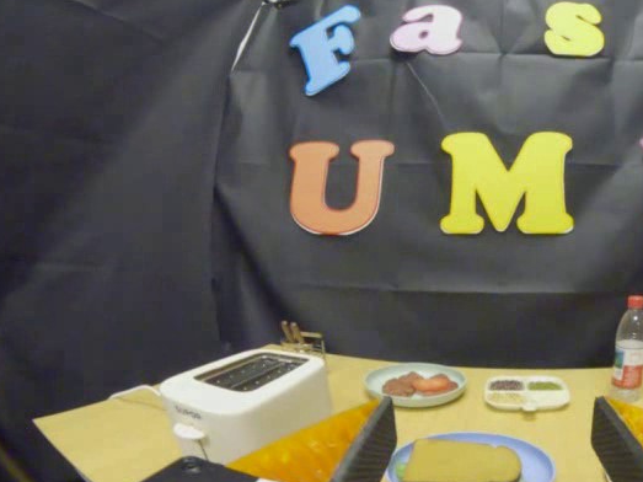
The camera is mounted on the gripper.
(1) depth of the white toaster at pixel (242,399)
Reply in plain English.
Solution: Seen from the camera, the white toaster at pixel (242,399) lies at a depth of 352 mm.
(2) Along the viewing direction, how far away is the round plate at pixel (414,384)? Reply in plain English.
Solution: The distance from the camera to the round plate at pixel (414,384) comes out to 710 mm.
(3) Find the distance between the white divided tray at pixel (526,392) and the round plate at pixel (414,384). Reply in plain English.
Solution: The round plate at pixel (414,384) lies at a distance from the white divided tray at pixel (526,392) of about 215 mm.
(4) how far is it the plastic bottle at pixel (630,351) to the white toaster at pixel (242,399)
Reply in plain English.
Solution: The distance of the plastic bottle at pixel (630,351) from the white toaster at pixel (242,399) is about 600 mm.
(5) Could you estimate how far the white divided tray at pixel (526,392) is from the camera? Reply in plain English.
Solution: Relative to the camera, the white divided tray at pixel (526,392) sits at a depth of 611 mm.
